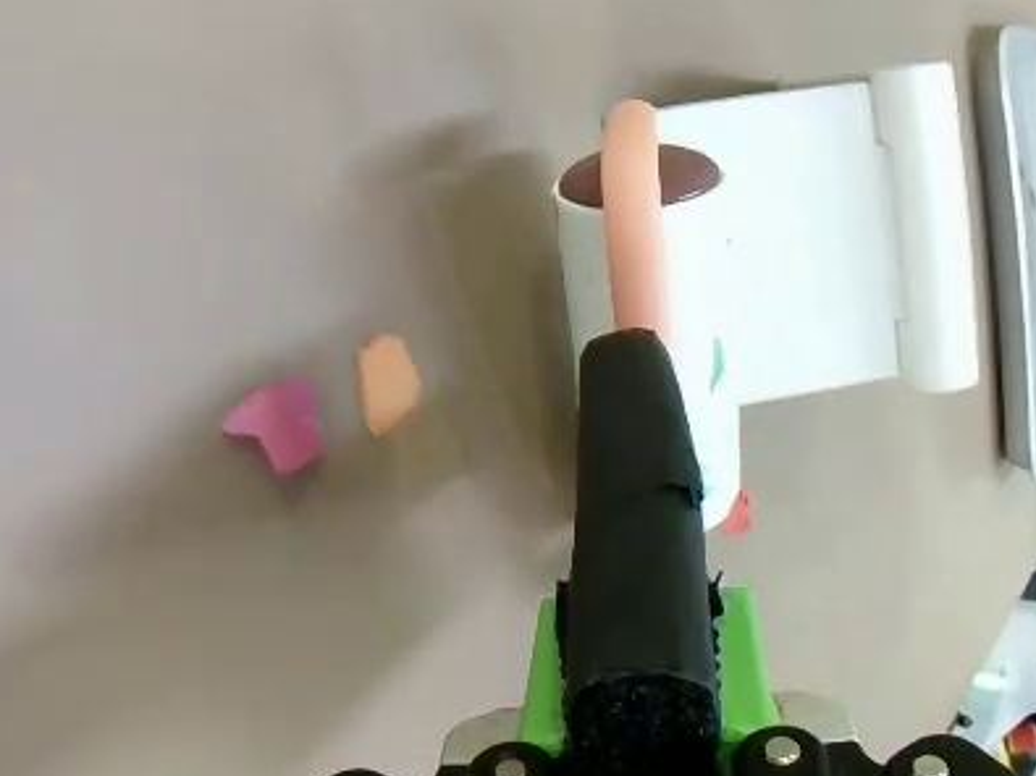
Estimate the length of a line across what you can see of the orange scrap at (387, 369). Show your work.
True size ≈ 2.2 cm
Edge pixels: (383, 337), (395, 425)
Size in the image = √((395 − 383)² + (425 − 337)²) = 89 px
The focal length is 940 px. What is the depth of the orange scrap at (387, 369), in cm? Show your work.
Depth = focal length × true size / size in the image = 940 × 2.2 / 89 = 23.2 cm
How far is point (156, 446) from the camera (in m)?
0.18
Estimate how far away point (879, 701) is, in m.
0.52
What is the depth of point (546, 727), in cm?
11.8
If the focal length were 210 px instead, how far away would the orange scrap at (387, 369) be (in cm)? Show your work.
Depth = focal length × true size / size in the image = 210 × 2.2 / 89 = 5.2 cm
